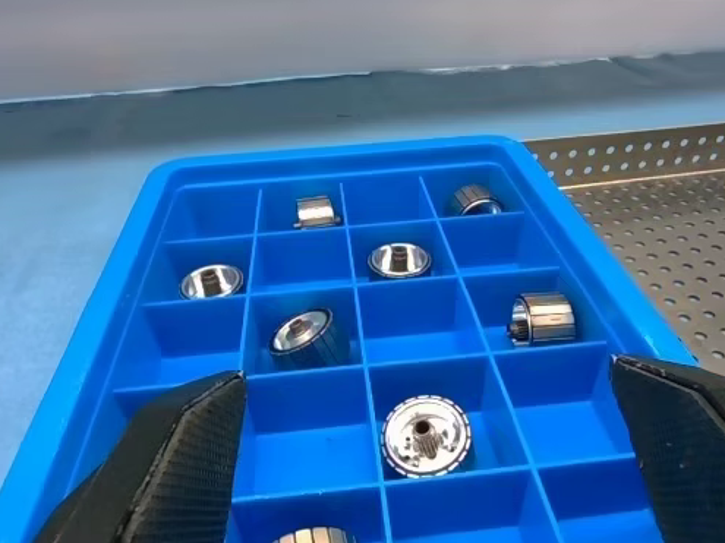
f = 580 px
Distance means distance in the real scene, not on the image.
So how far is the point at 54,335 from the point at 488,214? 247 millimeters.
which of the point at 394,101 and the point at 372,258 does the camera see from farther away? The point at 394,101.
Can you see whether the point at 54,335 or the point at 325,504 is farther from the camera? The point at 54,335.
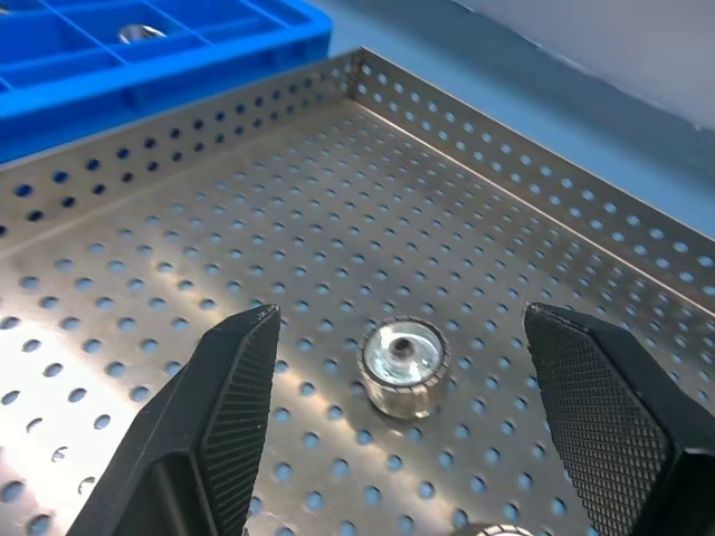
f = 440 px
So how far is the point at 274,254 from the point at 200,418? 189 millimeters.
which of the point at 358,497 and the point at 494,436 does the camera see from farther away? The point at 494,436.
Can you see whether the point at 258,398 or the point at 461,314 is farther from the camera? The point at 461,314.
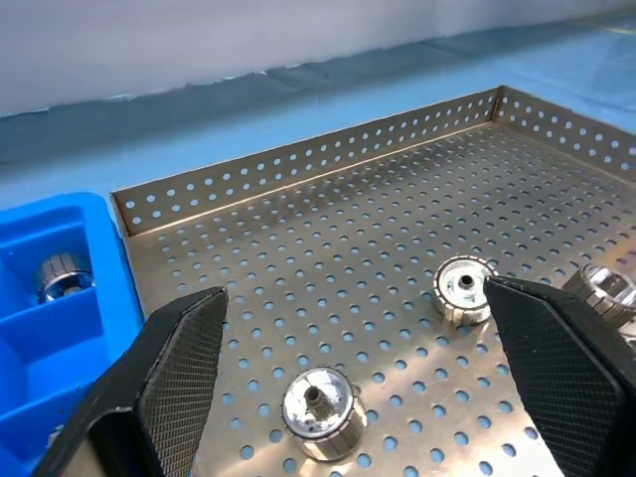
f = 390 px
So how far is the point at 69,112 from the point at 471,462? 515 millimeters.
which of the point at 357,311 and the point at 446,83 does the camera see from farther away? The point at 446,83.
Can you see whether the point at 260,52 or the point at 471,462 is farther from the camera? The point at 260,52.
